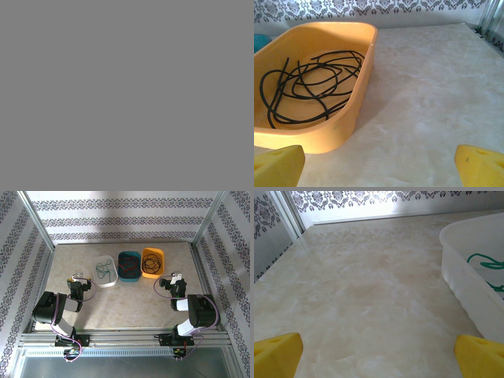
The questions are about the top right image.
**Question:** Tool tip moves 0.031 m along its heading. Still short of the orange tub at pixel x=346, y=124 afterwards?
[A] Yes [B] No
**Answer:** A

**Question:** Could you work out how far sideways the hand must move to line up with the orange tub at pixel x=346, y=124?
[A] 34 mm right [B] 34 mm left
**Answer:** B

